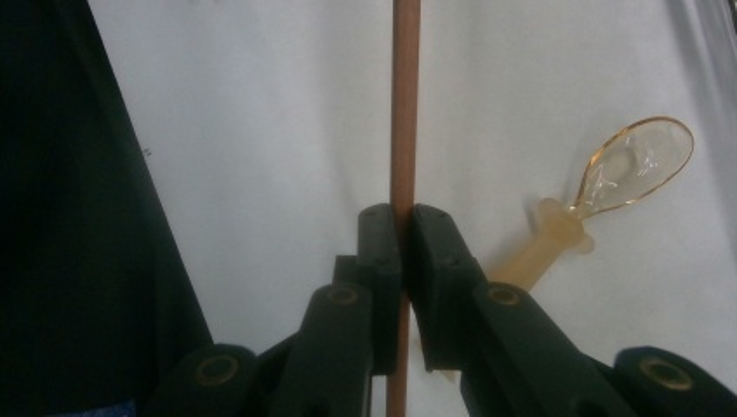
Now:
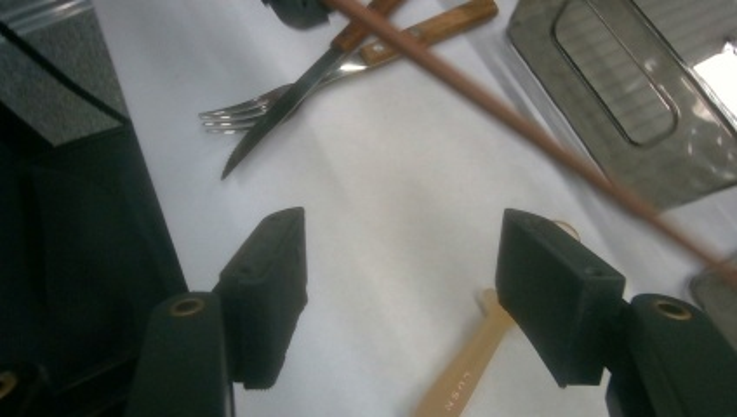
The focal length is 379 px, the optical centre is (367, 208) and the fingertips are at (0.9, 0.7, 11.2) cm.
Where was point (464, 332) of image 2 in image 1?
[505, 247]
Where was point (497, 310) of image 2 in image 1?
[556, 224]
